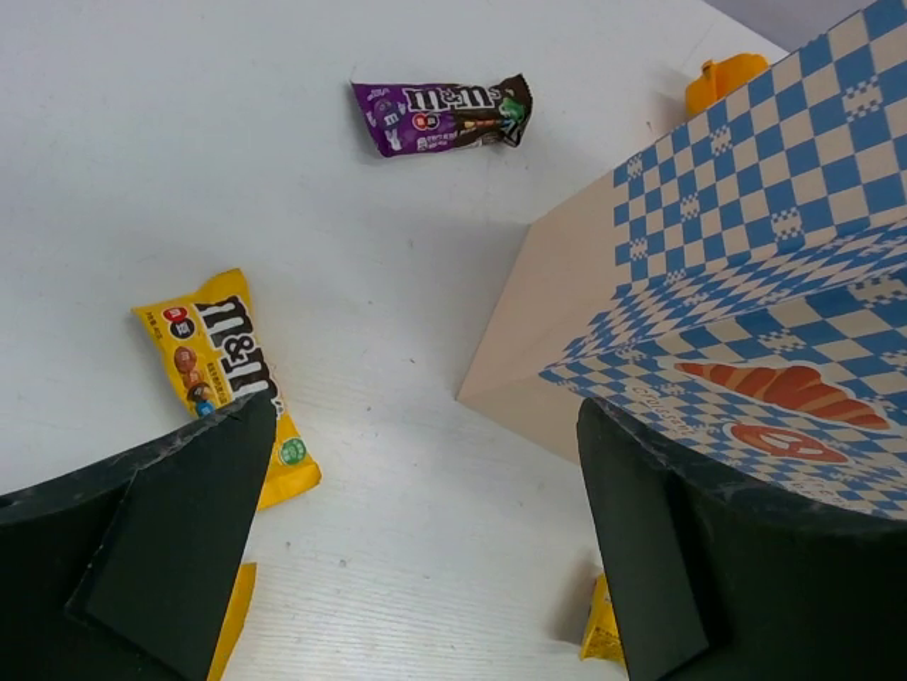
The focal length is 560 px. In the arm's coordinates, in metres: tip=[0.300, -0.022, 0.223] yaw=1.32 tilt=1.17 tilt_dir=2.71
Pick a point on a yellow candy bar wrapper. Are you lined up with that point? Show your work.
Yellow candy bar wrapper: pixel (203, 334)
Where the gripper would land, going straight down: (308, 449)
Offset right in the picture ≈ -0.062 m
Offset up in the picture ≈ 0.061 m
Picture right, in the arm's axes = (cos(yaw), sin(yaw)) = (cos(1.32), sin(1.32)) = (0.248, 0.969)
Picture up, in the arm's axes = (-sin(yaw), cos(yaw)) = (-0.969, 0.248)
Move = offset right * picture right + offset up * picture up = -0.062 * (0.248, 0.969) + 0.061 * (-0.969, 0.248) = (-0.074, -0.045) m
Goal = tip + move = (0.300, -0.022) + (-0.074, -0.045) = (0.226, -0.067) m
Distance to move = sqrt((-0.074)^2 + (-0.045)^2) = 0.087 m
Lined up (within 0.02 m)? 0.087 >= 0.02, so no
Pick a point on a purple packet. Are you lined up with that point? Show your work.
Purple packet: pixel (414, 119)
Where the gripper would land, going straight down: (308, 449)
Offset right in the picture ≈ 0.055 m
Offset up in the picture ≈ 0.224 m
Picture right, in the arm's axes = (cos(yaw), sin(yaw)) = (cos(1.32), sin(1.32)) = (0.248, 0.969)
Picture up, in the arm's axes = (-sin(yaw), cos(yaw)) = (-0.969, 0.248)
Move = offset right * picture right + offset up * picture up = 0.055 * (0.248, 0.969) + 0.224 * (-0.969, 0.248) = (-0.203, 0.109) m
Goal = tip + move = (0.300, -0.022) + (-0.203, 0.109) = (0.097, 0.087) m
Distance to move = sqrt((-0.203)^2 + 0.109^2) = 0.230 m
Lined up (within 0.02 m)? 0.230 >= 0.02, so no
